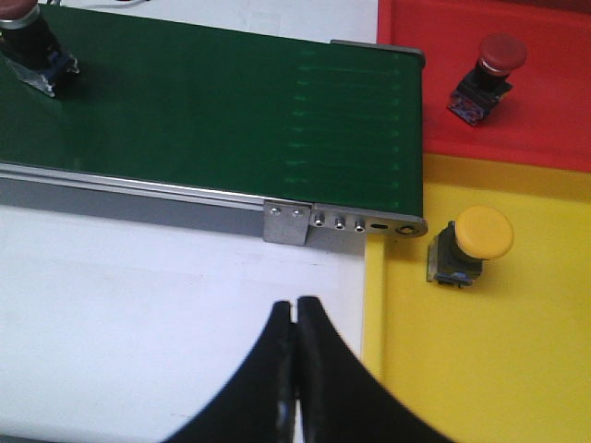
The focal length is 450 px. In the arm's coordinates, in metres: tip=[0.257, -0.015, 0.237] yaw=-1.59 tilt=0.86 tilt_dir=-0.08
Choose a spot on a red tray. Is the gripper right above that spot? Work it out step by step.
Red tray: at (540, 125)
Going straight down, the gripper lands at: (282, 416)
Offset right in the picture ~ 0.246 m
Offset up in the picture ~ 0.249 m
Picture right, in the arm's axes = (cos(yaw), sin(yaw)) = (cos(-1.59), sin(-1.59)) = (-0.019, -1.000)
Picture up, in the arm's axes = (-sin(yaw), cos(yaw)) = (1.000, -0.019)
Move = offset right * picture right + offset up * picture up = 0.246 * (-0.019, -1.000) + 0.249 * (1.000, -0.019) = (0.244, -0.251) m
Target = tip + move = (0.257, -0.015) + (0.244, -0.251) = (0.501, -0.266) m
Distance to move = sqrt(0.244**2 + (-0.251)**2) = 0.350 m
Lined up (within 0.02 m)? 0.350 >= 0.02, so no
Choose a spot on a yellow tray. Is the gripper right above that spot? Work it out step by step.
Yellow tray: at (487, 359)
Going straight down, the gripper lands at: (282, 416)
Offset right in the picture ~ 0.149 m
Offset up in the picture ~ 0.036 m
Picture right, in the arm's axes = (cos(yaw), sin(yaw)) = (cos(-1.59), sin(-1.59)) = (-0.019, -1.000)
Picture up, in the arm's axes = (-sin(yaw), cos(yaw)) = (1.000, -0.019)
Move = offset right * picture right + offset up * picture up = 0.149 * (-0.019, -1.000) + 0.036 * (1.000, -0.019) = (0.033, -0.150) m
Target = tip + move = (0.257, -0.015) + (0.033, -0.150) = (0.290, -0.165) m
Distance to move = sqrt(0.033**2 + (-0.150)**2) = 0.154 m
Lined up (within 0.02 m)? 0.154 >= 0.02, so no
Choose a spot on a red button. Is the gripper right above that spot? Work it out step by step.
Red button: at (503, 53)
Going straight down, the gripper lands at: (282, 416)
Offset right in the picture ~ 0.178 m
Offset up in the picture ~ 0.258 m
Picture right, in the arm's axes = (cos(yaw), sin(yaw)) = (cos(-1.59), sin(-1.59)) = (-0.019, -1.000)
Picture up, in the arm's axes = (-sin(yaw), cos(yaw)) = (1.000, -0.019)
Move = offset right * picture right + offset up * picture up = 0.178 * (-0.019, -1.000) + 0.258 * (1.000, -0.019) = (0.255, -0.183) m
Target = tip + move = (0.257, -0.015) + (0.255, -0.183) = (0.512, -0.198) m
Distance to move = sqrt(0.255**2 + (-0.183)**2) = 0.314 m
Lined up (within 0.02 m)? 0.314 >= 0.02, so no
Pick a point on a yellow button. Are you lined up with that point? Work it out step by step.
Yellow button: at (483, 230)
Going straight down, the gripper lands at: (282, 416)
Offset right in the picture ~ 0.131 m
Offset up in the picture ~ 0.104 m
Picture right, in the arm's axes = (cos(yaw), sin(yaw)) = (cos(-1.59), sin(-1.59)) = (-0.019, -1.000)
Picture up, in the arm's axes = (-sin(yaw), cos(yaw)) = (1.000, -0.019)
Move = offset right * picture right + offset up * picture up = 0.131 * (-0.019, -1.000) + 0.104 * (1.000, -0.019) = (0.102, -0.133) m
Target = tip + move = (0.257, -0.015) + (0.102, -0.133) = (0.359, -0.148) m
Distance to move = sqrt(0.102**2 + (-0.133)**2) = 0.168 m
Lined up (within 0.02 m)? 0.168 >= 0.02, so no
